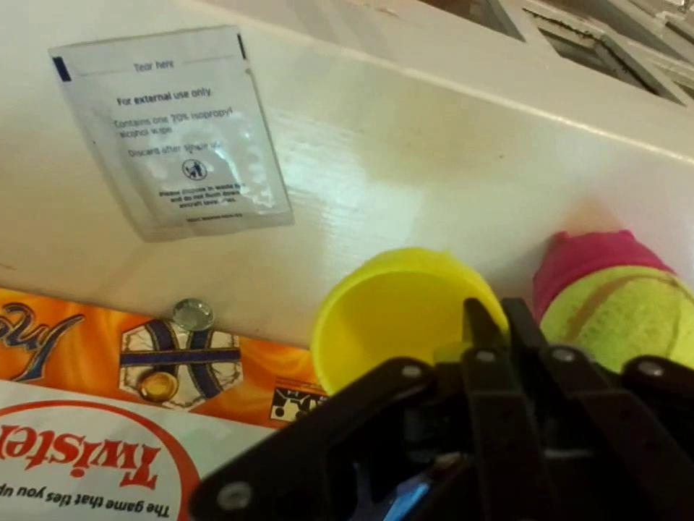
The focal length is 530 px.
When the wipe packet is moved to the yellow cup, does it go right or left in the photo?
Right.
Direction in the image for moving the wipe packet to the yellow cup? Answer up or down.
Down.
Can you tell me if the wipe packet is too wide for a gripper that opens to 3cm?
Yes.
